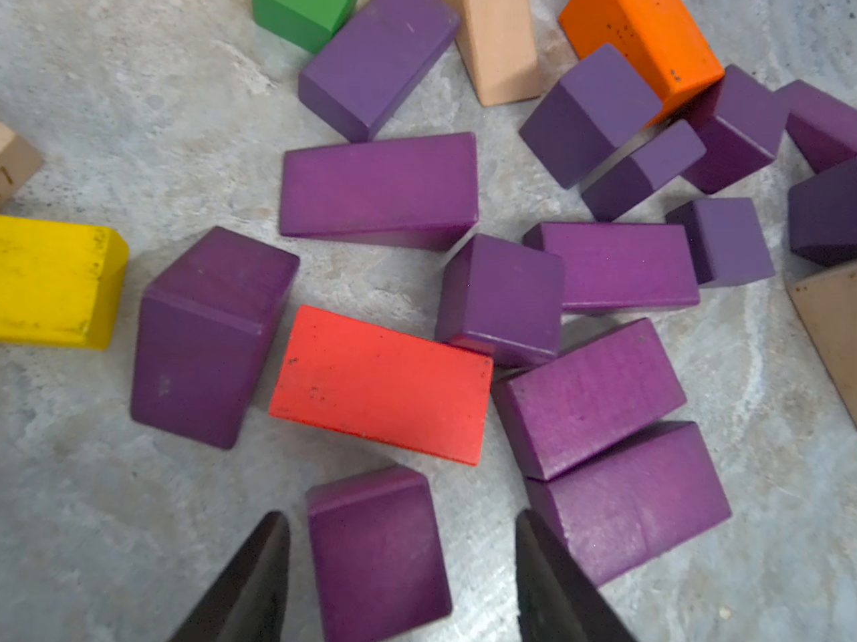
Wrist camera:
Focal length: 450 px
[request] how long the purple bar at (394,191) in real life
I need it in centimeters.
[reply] About 6.2 cm, I think.
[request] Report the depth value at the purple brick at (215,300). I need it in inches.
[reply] Depth: 4.4 in.
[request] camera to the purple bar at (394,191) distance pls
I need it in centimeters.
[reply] 14.0 cm or so.
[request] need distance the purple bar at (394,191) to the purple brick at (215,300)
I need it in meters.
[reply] The distance is about 0.060 m.
